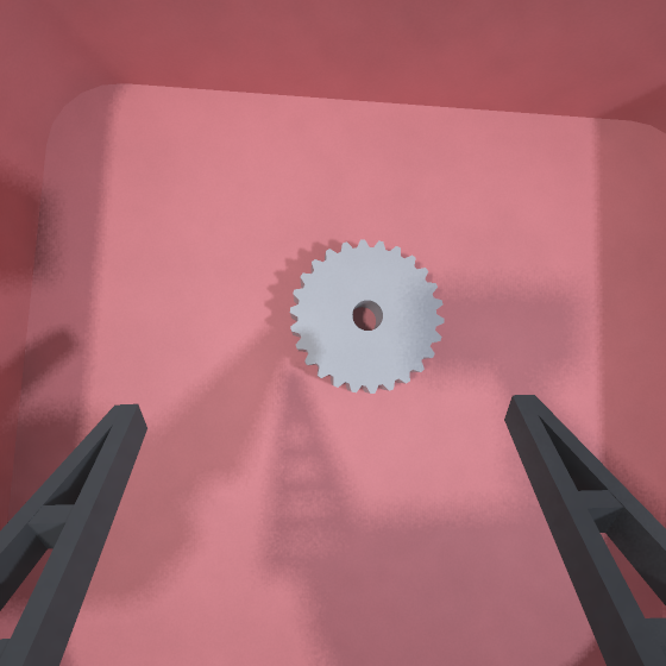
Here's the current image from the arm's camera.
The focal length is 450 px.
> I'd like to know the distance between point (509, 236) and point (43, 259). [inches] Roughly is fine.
8
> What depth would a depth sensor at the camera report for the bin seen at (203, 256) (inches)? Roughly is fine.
7
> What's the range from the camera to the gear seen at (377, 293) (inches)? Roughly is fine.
7
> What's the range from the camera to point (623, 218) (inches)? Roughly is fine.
8
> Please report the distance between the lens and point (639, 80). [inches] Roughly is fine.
7
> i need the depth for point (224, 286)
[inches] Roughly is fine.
7
